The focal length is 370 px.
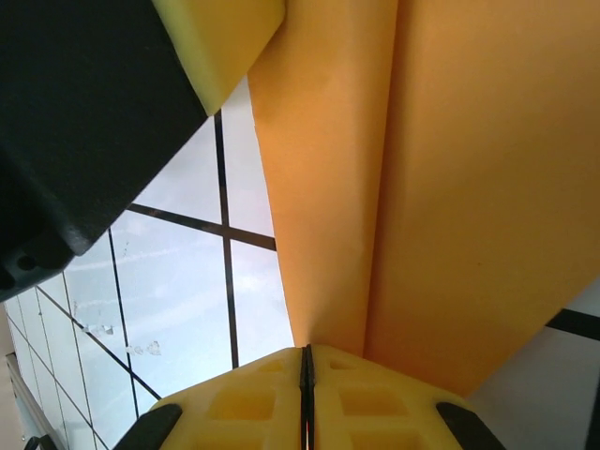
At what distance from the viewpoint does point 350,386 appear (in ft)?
0.23

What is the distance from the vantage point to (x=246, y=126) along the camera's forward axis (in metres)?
0.10

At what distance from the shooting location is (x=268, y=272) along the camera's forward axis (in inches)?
4.38

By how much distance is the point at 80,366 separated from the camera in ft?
0.95

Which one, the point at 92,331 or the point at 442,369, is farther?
the point at 92,331

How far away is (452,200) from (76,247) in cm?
7.1

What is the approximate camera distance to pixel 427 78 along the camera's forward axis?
6.6cm

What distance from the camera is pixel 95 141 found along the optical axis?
6.1 cm

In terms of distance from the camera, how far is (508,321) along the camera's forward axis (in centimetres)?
6.6

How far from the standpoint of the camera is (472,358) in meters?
0.07

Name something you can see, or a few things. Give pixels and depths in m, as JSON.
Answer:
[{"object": "paper", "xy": [450, 187], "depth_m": 0.068}]

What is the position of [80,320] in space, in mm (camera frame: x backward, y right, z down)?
(-263, -157, 65)

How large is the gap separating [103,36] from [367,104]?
0.153ft

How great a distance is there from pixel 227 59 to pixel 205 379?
12.8 centimetres

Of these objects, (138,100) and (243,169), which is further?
(243,169)

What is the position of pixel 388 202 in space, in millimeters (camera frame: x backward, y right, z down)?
(-77, 18, -5)

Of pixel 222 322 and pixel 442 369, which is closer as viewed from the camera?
pixel 442 369

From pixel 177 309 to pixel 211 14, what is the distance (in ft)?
0.40
